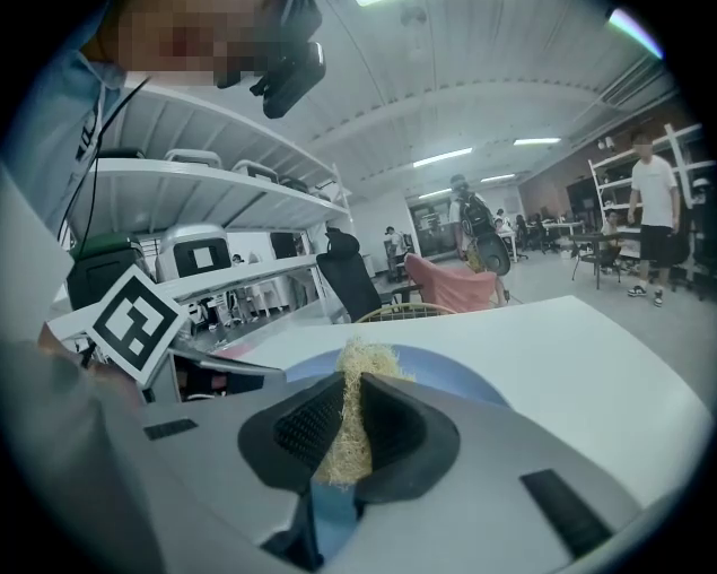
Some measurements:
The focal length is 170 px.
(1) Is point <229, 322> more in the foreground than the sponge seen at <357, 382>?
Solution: no
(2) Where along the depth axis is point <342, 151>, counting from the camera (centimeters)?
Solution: approx. 261.1 centimeters
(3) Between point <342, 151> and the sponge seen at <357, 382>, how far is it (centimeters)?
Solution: approx. 353.9 centimeters
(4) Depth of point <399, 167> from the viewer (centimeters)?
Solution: approx. 356.5 centimeters
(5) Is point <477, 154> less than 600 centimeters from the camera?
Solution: yes
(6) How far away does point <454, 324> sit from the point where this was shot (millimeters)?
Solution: approx. 306 millimeters
